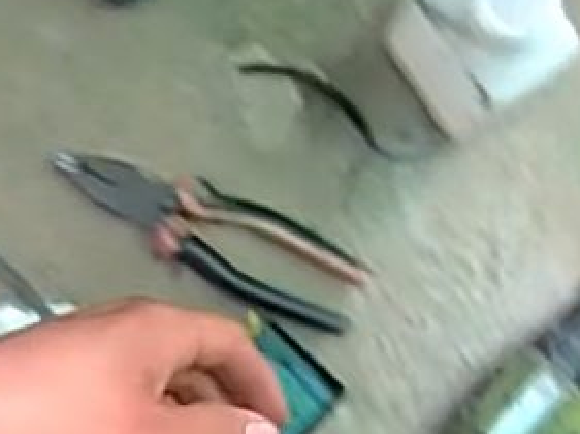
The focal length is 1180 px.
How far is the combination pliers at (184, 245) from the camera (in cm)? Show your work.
Opposite edges: (76, 187), (343, 315)
Physical span parallel to the image plane: about 17.6 cm
Span in pixels = sqrt((343 - 76)^2 + (315 - 187)^2) = 296 px
Depth = focal length * physical span / span in pixels = 1180 * 17.6 / 296 = 70.2 cm
